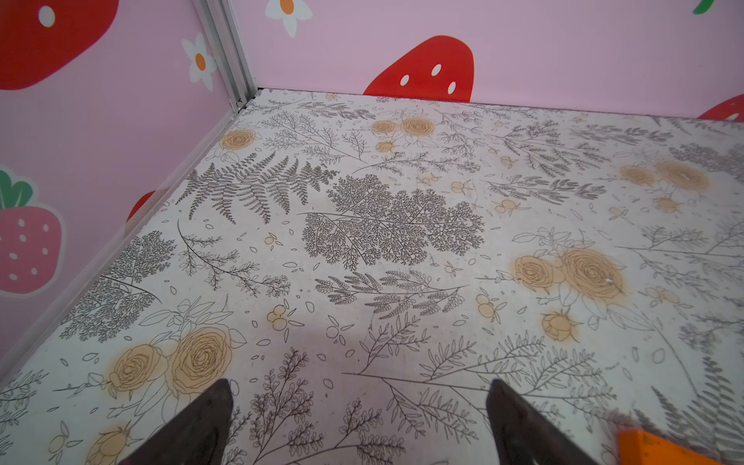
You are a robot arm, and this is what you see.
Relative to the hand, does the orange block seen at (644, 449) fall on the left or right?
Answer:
Right, judging by the image.
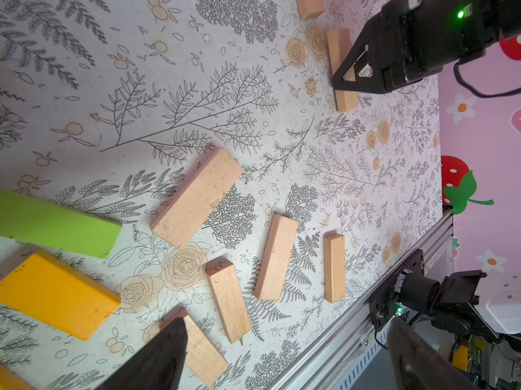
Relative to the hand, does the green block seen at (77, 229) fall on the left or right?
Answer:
Left, judging by the image.
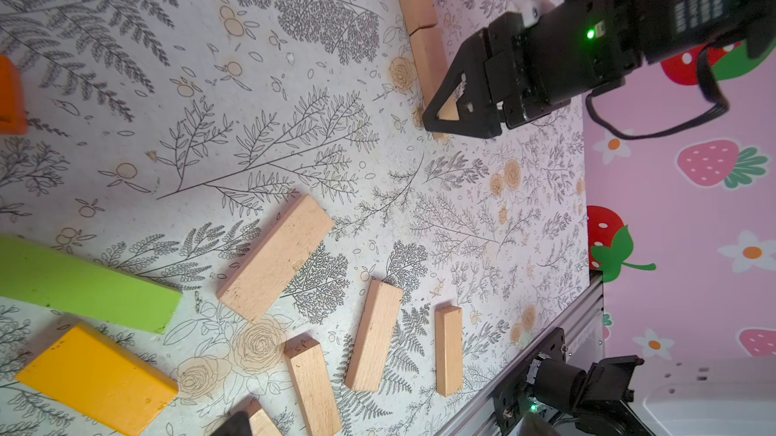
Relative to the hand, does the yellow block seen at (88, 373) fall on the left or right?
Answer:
Left, judging by the image.
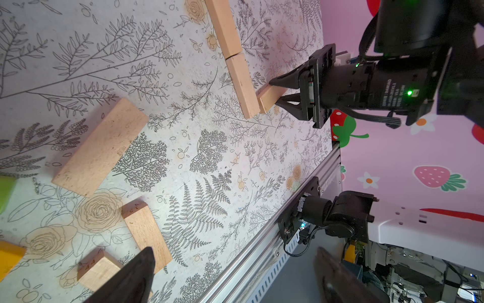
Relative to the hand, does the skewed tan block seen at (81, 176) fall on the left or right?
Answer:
Left, judging by the image.
